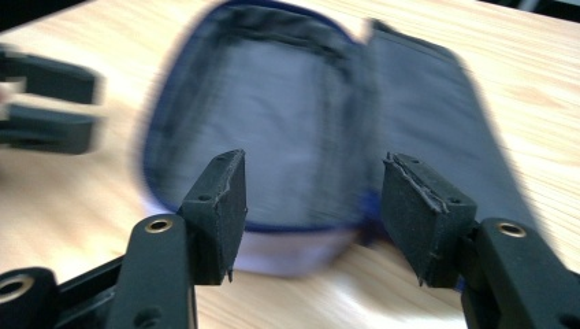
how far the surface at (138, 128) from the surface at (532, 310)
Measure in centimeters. 24 cm
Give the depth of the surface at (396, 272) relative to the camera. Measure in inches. 6 in
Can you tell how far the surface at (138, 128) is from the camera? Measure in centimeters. 22 cm
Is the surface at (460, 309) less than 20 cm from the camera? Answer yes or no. yes
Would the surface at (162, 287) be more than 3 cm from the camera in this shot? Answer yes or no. yes
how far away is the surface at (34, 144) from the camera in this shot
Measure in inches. 6 in
